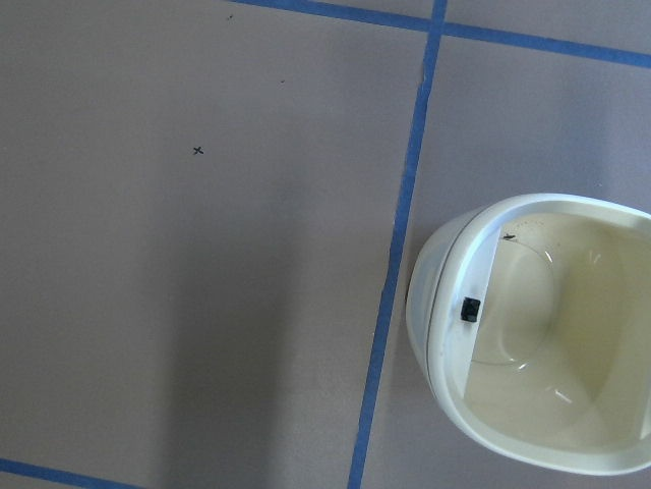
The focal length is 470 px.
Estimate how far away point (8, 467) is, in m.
0.38
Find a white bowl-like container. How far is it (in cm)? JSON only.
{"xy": [541, 377], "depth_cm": 34.8}
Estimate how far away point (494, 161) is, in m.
0.36
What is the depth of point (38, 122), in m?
0.37
